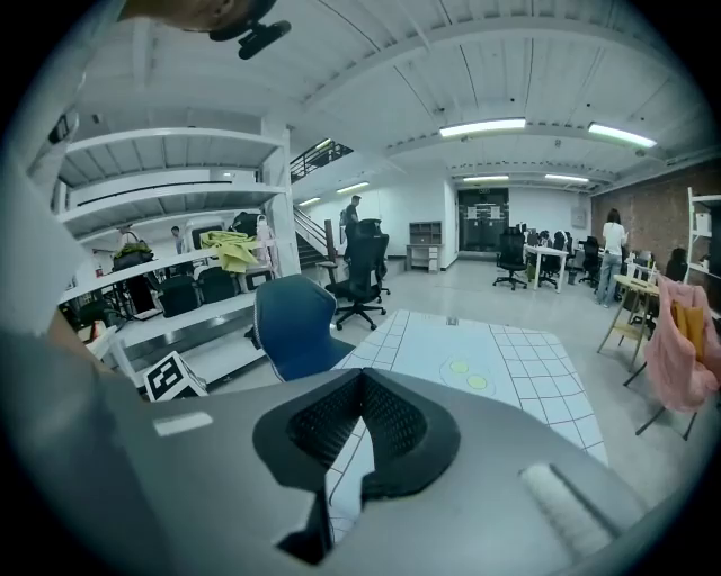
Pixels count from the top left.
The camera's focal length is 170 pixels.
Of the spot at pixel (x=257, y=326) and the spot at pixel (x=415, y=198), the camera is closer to the spot at pixel (x=257, y=326).
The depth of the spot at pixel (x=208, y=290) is 1.00 m.
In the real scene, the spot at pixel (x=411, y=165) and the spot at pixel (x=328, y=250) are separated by 3.27 m, point to point.
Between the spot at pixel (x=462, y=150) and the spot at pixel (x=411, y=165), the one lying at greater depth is the spot at pixel (x=411, y=165).
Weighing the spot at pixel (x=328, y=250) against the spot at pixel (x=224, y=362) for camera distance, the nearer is the spot at pixel (x=224, y=362).
